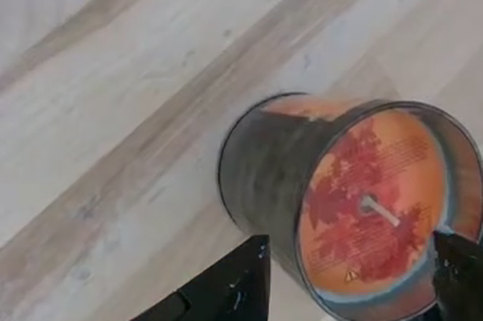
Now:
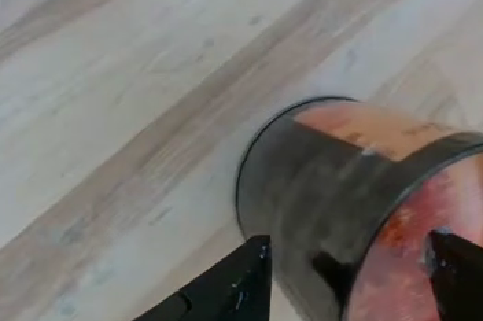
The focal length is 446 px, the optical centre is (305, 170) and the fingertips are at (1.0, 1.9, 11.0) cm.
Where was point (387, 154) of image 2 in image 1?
[325, 118]
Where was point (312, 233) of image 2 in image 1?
[273, 180]
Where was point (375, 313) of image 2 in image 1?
[328, 246]
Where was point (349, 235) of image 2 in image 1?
[299, 178]
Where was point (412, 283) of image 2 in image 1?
[356, 222]
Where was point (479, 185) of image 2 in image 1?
[402, 143]
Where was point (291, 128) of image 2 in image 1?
[260, 116]
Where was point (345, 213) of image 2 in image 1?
[295, 161]
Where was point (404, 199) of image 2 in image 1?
[333, 146]
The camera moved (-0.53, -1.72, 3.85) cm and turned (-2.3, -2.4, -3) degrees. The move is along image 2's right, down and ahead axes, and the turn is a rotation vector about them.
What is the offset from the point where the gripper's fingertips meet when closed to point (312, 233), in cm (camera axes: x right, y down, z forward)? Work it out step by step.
Same point in image 1: (273, 180)
Lens distortion: small
Without the rotation = (273, 180) rotated by (2.3, 2.4, 3) degrees = (292, 161)
Shift in y = 161 − 233 = -72 px
Pixels from centre = 161 − 170 = -9 px
Depth = (focal length × move down − pixels from centre × move ahead) ÷ shift = (446 × (-1.72) − (-9) × 3.85) ÷ (-72) = (-767.12 − (-34.65)) ÷ (-72) = -732.47 ÷ (-72) = 10.2 cm
Right of the camera = (x − centre x) × depth ÷ focal length = (312 − 305) × 10.2 ÷ 446 = 0.2 cm
Down from the camera = (y − centre y) × depth ÷ focal length = (233 − 170) × 10.2 ÷ 446 = 1.4 cm
From the fingertips = (right, down, depth) − fingertips = (0.2, 1.4, 10.2) − (1.0, 1.9, 11.0) = (-0.8, -0.5, -0.8) cm
If I closed now, would that point be between the fingertips? yes
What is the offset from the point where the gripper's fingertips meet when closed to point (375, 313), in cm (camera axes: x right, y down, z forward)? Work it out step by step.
Same point in image 1: (328, 246)
Lens distortion: small
Without the rotation = (328, 246) rotated by (2.3, 2.4, 3) degrees = (343, 229)
Shift in y = 229 − 313 = -84 px
Pixels from centre = 229 − 170 = 59 px
Depth = (focal length × move down − pixels from centre × move ahead) ÷ shift = (446 × (-1.72) − 59 × 3.85) ÷ (-84) = (-767.12 − 227.15) ÷ (-84) = -994.27 ÷ (-84) = 11.8 cm
Right of the camera = (x − centre x) × depth ÷ focal length = (375 − 305) × 11.8 ÷ 446 = 1.9 cm
Down from the camera = (y − centre y) × depth ÷ focal length = (313 − 170) × 11.8 ÷ 446 = 3.8 cm
From the fingertips = (right, down, depth) − fingertips = (1.9, 3.8, 11.8) − (1.0, 1.9, 11.0) = (0.9, 1.9, 0.8) cm
If I closed now, would that point be between the fingertips? no
